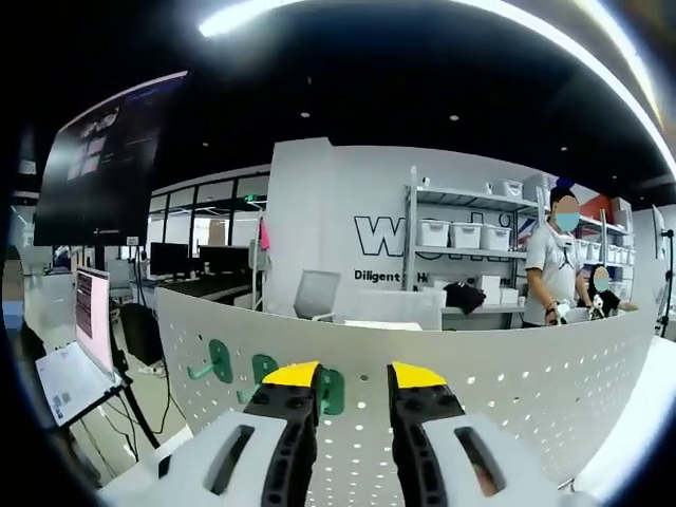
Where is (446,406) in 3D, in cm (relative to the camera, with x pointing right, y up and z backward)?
(3.4, -5.2, -6.2)

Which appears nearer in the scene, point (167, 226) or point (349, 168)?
point (349, 168)

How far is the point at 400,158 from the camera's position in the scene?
257.3 centimetres

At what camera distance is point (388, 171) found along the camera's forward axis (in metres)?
2.597

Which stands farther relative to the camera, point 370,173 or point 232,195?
point 232,195

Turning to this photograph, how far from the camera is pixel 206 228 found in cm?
350.3

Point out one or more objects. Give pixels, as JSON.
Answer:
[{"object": "laptop", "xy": [74, 349]}]

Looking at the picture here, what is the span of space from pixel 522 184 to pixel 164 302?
9.338ft

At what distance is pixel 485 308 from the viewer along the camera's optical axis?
1947 mm

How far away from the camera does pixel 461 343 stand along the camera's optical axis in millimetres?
127

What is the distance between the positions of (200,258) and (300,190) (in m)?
1.806

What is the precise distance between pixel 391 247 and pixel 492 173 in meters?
1.749

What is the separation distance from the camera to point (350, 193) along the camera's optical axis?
2649 millimetres

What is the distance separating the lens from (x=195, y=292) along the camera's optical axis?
1.733 meters

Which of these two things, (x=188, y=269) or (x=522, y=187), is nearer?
(x=522, y=187)

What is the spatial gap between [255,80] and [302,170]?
4.335ft

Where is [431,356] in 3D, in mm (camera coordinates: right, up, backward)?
(53, -64, -130)

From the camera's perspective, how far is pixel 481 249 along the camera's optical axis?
1916 mm
